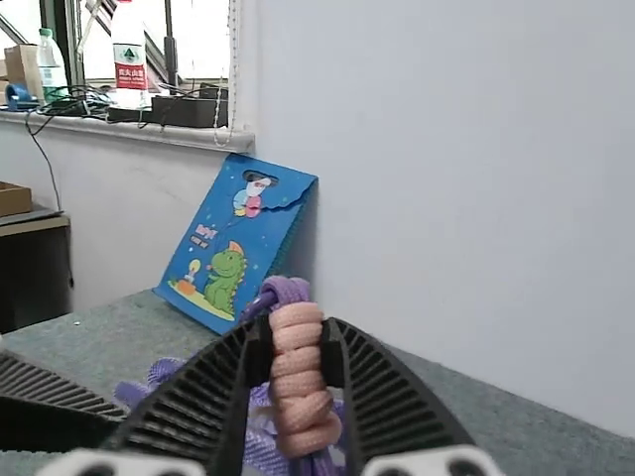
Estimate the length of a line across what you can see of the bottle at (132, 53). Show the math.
Actual size ≈ 6.4 cm
Edge pixels: (114, 55), (145, 53)
Size in pixels = √((145 - 114)² + (55 - 53)²) = 31 px
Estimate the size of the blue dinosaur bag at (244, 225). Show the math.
Actual size ≈ 26.2 cm
Edge pixels: (194, 317), (278, 165)
Size in pixels = √((278 - 194)² + (317 - 165)²) = 174 px
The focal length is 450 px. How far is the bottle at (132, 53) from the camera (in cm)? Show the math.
Distance from the camera = focal length × actual size / size in pixels = 450 × 6.4 / 31 = 92.9 cm
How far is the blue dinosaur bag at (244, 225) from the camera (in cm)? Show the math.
Distance from the camera = focal length × actual size / size in pixels = 450 × 26.2 / 174 = 67.8 cm
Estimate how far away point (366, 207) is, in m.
0.618
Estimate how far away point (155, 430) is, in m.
0.081
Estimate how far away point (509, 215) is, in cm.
50.4
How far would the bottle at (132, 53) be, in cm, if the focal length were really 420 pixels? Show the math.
Distance from the camera = focal length × actual size / size in pixels = 420 × 6.4 / 31 = 86.7 cm
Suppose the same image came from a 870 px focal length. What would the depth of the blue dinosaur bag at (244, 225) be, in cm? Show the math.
Distance from the camera = focal length × actual size / size in pixels = 870 × 26.2 / 174 = 131.0 cm
